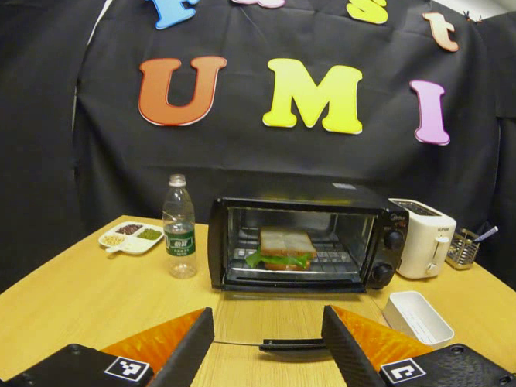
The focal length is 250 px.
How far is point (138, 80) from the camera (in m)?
0.656
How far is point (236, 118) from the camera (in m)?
0.734
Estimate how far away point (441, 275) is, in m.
0.459
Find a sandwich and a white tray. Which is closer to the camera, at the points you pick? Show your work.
Sandwich: pixel (285, 253), depth: about 41.1 cm
White tray: pixel (124, 241), depth: about 49.5 cm
Comparison: 41.1 < 49.5
Closer to the camera: sandwich
